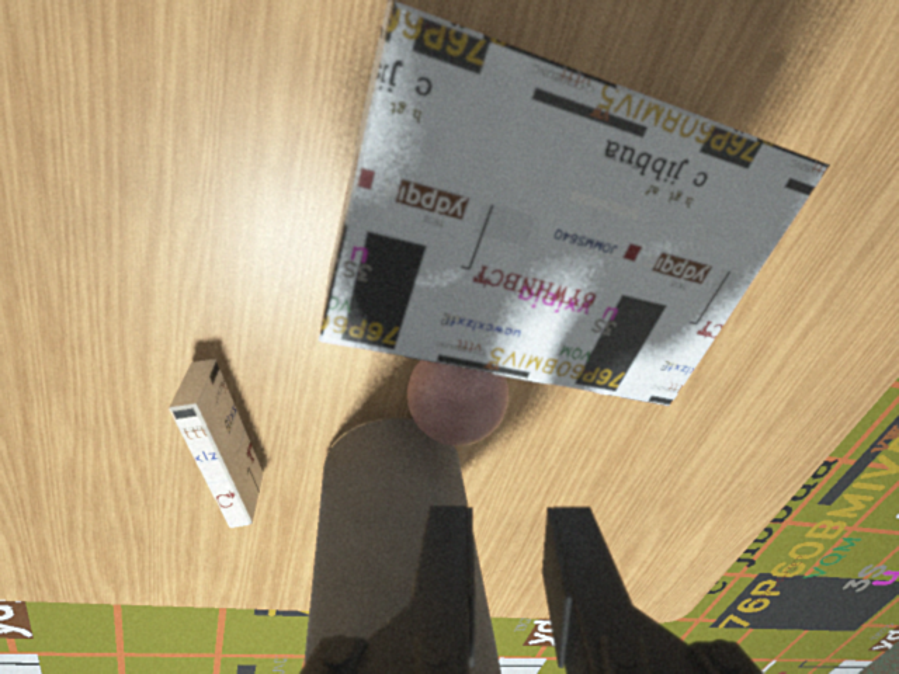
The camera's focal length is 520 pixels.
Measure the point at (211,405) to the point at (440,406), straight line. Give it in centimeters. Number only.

7

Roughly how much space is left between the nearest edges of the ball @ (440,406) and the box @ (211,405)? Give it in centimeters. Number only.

6

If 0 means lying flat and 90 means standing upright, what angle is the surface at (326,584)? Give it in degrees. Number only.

90

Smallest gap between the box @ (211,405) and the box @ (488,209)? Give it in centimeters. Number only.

5

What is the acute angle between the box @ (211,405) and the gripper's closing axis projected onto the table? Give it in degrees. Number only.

86

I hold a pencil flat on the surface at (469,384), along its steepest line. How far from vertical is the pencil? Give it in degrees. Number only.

40

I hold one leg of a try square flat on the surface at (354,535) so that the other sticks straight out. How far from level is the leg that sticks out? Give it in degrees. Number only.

0

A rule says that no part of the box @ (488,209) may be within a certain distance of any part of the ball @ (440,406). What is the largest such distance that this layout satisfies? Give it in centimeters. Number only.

1

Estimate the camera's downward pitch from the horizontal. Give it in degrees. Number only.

57

